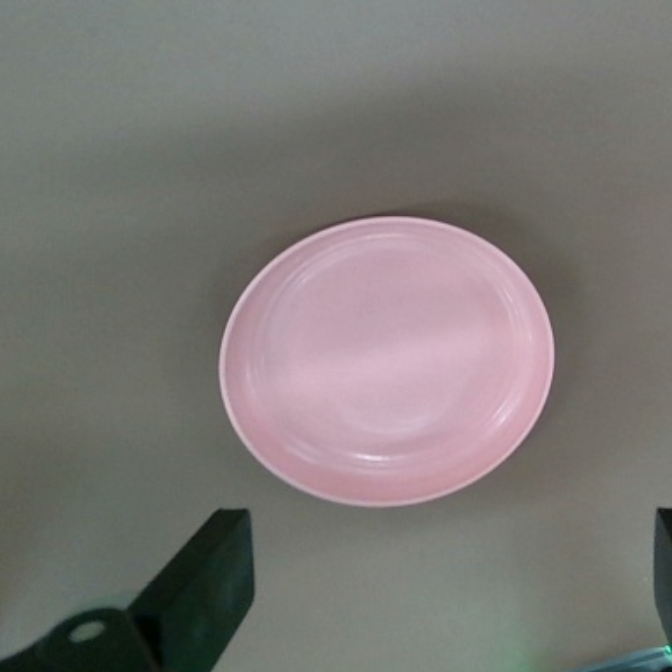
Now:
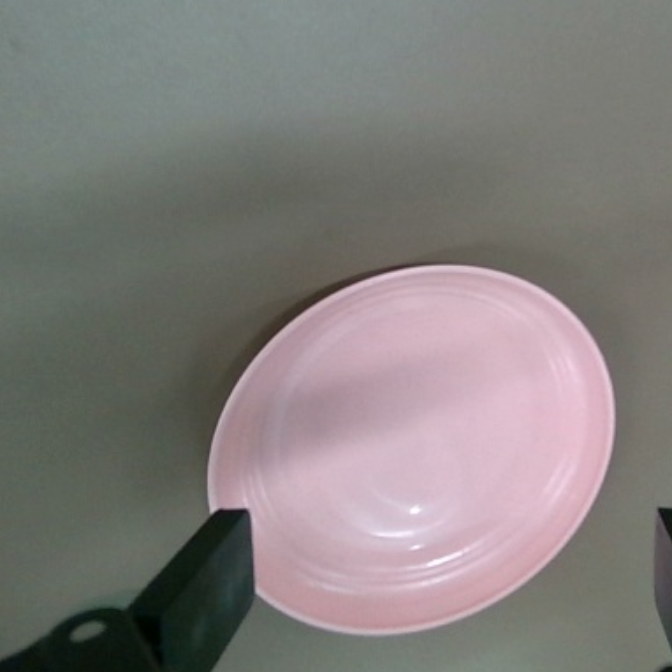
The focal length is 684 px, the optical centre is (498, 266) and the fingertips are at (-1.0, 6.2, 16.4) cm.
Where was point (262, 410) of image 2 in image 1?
[262, 321]
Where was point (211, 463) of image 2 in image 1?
[222, 359]
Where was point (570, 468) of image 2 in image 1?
[517, 398]
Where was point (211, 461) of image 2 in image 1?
[222, 358]
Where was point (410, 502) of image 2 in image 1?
[385, 408]
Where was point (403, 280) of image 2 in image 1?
[378, 227]
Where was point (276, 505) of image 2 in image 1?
[276, 394]
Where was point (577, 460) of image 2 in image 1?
[524, 391]
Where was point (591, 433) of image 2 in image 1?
[536, 372]
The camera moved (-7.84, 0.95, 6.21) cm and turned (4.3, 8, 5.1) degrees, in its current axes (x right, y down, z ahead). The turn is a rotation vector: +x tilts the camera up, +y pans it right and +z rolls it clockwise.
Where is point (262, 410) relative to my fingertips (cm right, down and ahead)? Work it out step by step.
Same point in image 1: (262, 321)
Lens distortion: small
Corrected for the turn = (262, 321) rotated by (-4.3, -8, -5.1) degrees = (155, 405)
Disparity in x = 155 - 262 = -107 px
Pixels from centre = 155 - 498 = -343 px
Depth = (focal length * move right - pixels from centre * move ahead) / disparity = (684 * (-7.84) - (-343) * 6.21) / (-107) = (-5362.56 - (-2130.03)) / (-107) = -3232.53 / (-107) = 30.2 cm
Right of the camera = (x - centre x) * depth / focal length = (262 - 498) * 30.2 / 684 = -10.4 cm
Down from the camera = (y - centre y) * depth / focal length = (410 - 266) * 30.2 / 684 = 6.4 cm
From the fingertips = (right, down, depth) - fingertips = (-10.4, 6.4, 30.2) - (-1.0, 6.2, 16.4) = (-9.4, 0.2, 13.8) cm
Between the fingers? no
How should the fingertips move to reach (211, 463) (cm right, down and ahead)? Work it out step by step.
Same point in image 1: (222, 359)
Lens distortion: small
Corrected for the turn = (222, 359) rotated by (-4.3, -8, -5.1) degrees = (111, 451)
Disparity in x = 111 - 211 = -100 px
Pixels from centre = 111 - 498 = -387 px
Depth = (focal length * move right - pixels from centre * move ahead) / disparity = (684 * (-7.84) - (-387) * 6.21) / (-100) = (-5362.56 - (-2403.27)) / (-100) = -2959.29 / (-100) = 29.6 cm
Right of the camera = (x - centre x) * depth / focal length = (211 - 498) * 29.6 / 684 = -12.4 cm
Down from the camera = (y - centre y) * depth / focal length = (463 - 266) * 29.6 / 684 = 8.5 cm
From the fingertips = (right, down, depth) - fingertips = (-12.4, 8.5, 29.6) - (-1.0, 6.2, 16.4) = (-11.4, 2.3, 13.2) cm
Between the fingers? no
